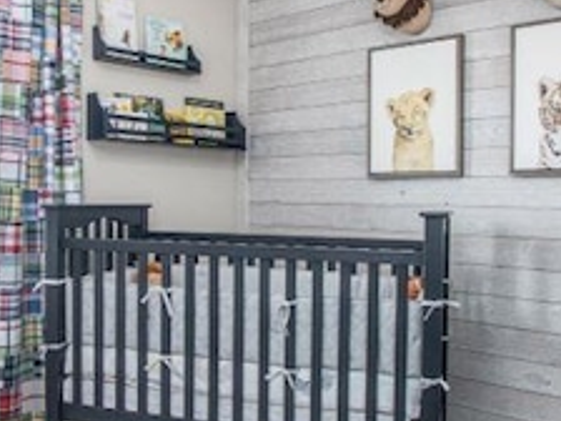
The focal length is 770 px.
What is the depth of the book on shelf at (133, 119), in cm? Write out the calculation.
Opposite edges: (104, 113), (166, 119)
Physical size ~ 27.5 cm
Size in pixels = sqrt((166 - 104)**2 + (119 - 113)**2) = 62 px
Depth = focal length * physical size / size in pixels = 770 * 27.5 / 62 = 341.5 cm
